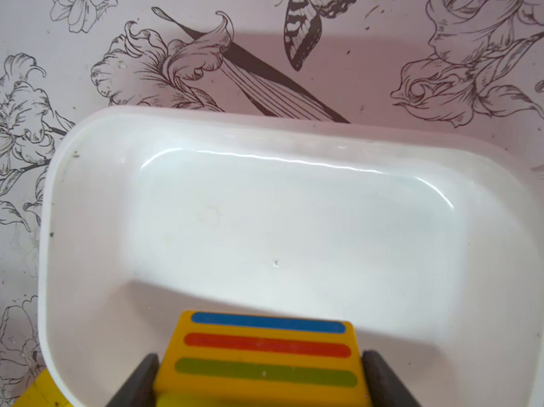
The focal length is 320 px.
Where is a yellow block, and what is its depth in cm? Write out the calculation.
Location: (263, 400)
Edge pixels: (154, 384), (369, 401)
Size in the image = sqrt((369 - 154)**2 + (401 - 384)**2) = 216 px
True size ~ 5.6 cm
Distance = focal length * true size / size in the image = 320 * 5.6 / 216 = 8.3 cm
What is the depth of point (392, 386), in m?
0.078
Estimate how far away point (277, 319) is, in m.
0.105
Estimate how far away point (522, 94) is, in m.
0.181
